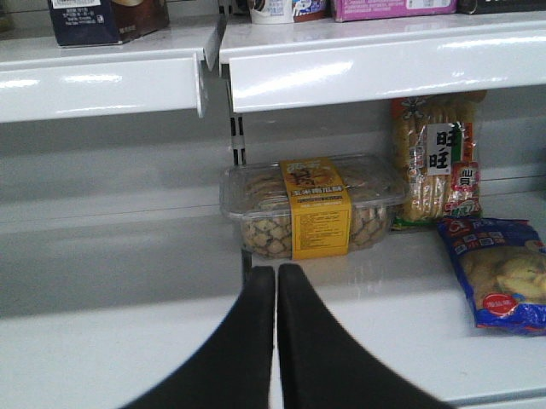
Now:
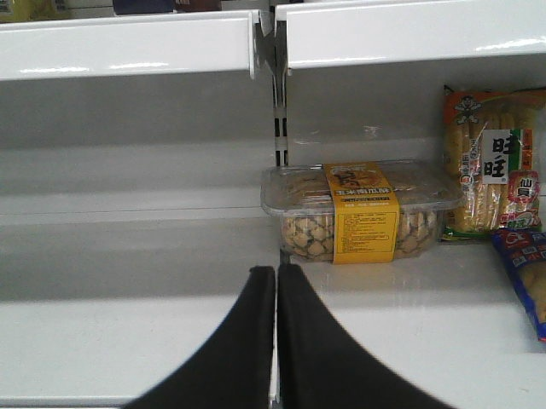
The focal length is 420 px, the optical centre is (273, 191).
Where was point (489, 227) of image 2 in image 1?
[434, 215]
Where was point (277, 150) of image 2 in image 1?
[234, 148]
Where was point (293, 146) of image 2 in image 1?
[250, 144]
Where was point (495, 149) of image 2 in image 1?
[439, 142]
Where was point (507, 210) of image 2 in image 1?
[450, 199]
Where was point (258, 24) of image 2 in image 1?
[204, 61]
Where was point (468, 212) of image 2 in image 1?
[415, 203]
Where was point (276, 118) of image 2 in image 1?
[232, 118]
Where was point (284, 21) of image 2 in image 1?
[227, 65]
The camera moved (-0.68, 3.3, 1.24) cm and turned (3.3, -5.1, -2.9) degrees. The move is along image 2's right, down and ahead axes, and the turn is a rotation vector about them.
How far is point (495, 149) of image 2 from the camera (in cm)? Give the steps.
In image 1: (439, 142)
Lens distortion: small
Corrected for the turn = (439, 142) rotated by (-3.3, 5.1, 2.9) degrees = (485, 175)
Shift in y = 175 - 149 = 26 px
Pixels from centre = 175 - 191 = -16 px
Depth = (focal length · move down - pixels from centre · move ahead) / shift = (420 · 3.3 - (-16) · 1.24) / 26 = (1386 - (-19.84)) / 26 = 1405.84 / 26 = 54.1 cm
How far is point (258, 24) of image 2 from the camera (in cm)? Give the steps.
In image 1: (204, 61)
Lens distortion: small
Corrected for the turn = (204, 61) rotated by (-3.3, 5.1, 2.9) degrees = (249, 86)
Shift in y = 86 - 24 = 62 px
Pixels from centre = 86 - 191 = -105 px
Depth = (focal length · move down - pixels from centre · move ahead) / shift = (420 · 3.3 - (-105) · 1.24) / 62 = (1386 - (-130.2)) / 62 = 1516.2 / 62 = 24.5 cm
